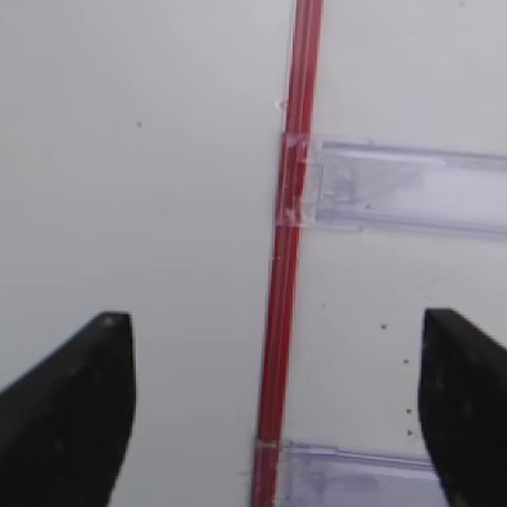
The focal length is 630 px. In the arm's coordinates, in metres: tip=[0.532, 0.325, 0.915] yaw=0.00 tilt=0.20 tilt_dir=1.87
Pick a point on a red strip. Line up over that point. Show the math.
Red strip: at (292, 241)
Where the gripper would land: (293, 215)
Offset right in the picture ~ -0.001 m
Offset up in the picture ~ -0.011 m
Picture right, in the arm's axes = (cos(yaw), sin(yaw)) = (cos(0.00), sin(0.00)) = (1.000, 0.000)
Picture up, in the arm's axes = (-sin(yaw), cos(yaw)) = (0.000, 1.000)
Move = offset right * picture right + offset up * picture up = -0.001 * (1.000, 0.000) + (-0.011) * (0.000, 1.000) = (-0.001, -0.011) m
New position = tip + move = (0.532, 0.325) + (-0.001, -0.011) = (0.531, 0.314) m
Length of the move = sqrt((-0.001)**2 + (-0.011)**2) = 0.011 m
Lined up before moving (within 0.02 m)? 0.011 < 0.02, so yes
